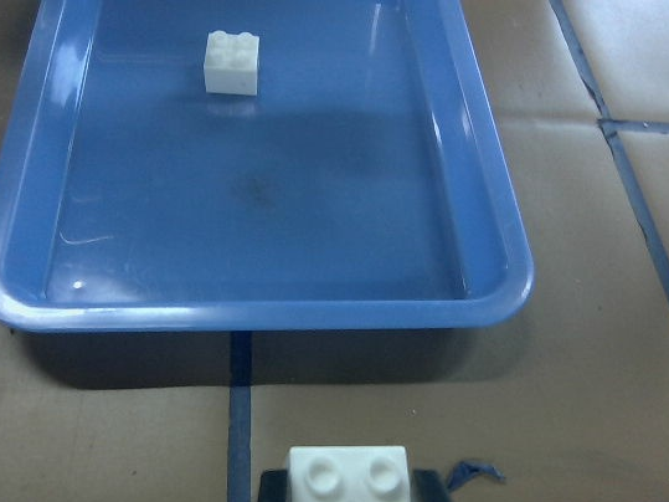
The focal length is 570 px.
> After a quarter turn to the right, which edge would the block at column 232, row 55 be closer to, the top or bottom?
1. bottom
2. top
2. top
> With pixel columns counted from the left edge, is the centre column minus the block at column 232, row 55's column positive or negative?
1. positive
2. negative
1. positive
